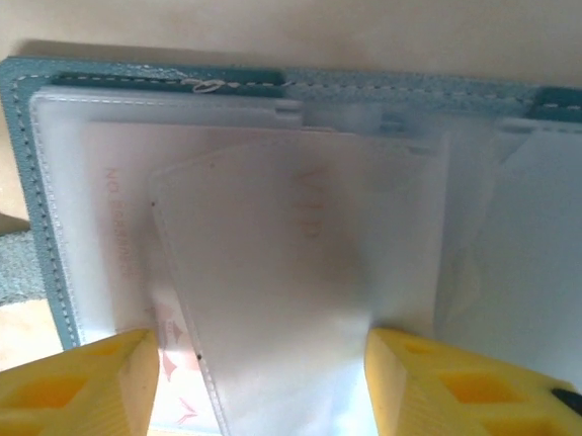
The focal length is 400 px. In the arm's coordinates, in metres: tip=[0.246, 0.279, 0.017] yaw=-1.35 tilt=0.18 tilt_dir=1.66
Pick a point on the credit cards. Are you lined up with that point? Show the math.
Credit cards: at (279, 254)
Spot straight below the gripper: (263, 347)
Error right in the picture ≈ 0.004 m
Error up in the picture ≈ 0.026 m
Picture right, in the arm's axes = (cos(yaw), sin(yaw)) = (cos(-1.35), sin(-1.35)) = (0.219, -0.976)
Picture up, in the arm's axes = (-sin(yaw), cos(yaw)) = (0.976, 0.219)
Move = error right × picture right + error up × picture up = 0.004 × (0.219, -0.976) + 0.026 × (0.976, 0.219) = (0.026, 0.002) m
Goal = tip + move = (0.246, 0.279) + (0.026, 0.002) = (0.272, 0.281) m
Length of the move = √(0.026² + 0.002²) = 0.026 m
Lined up (within 0.02 m)? 0.026 ≥ 0.02, so no
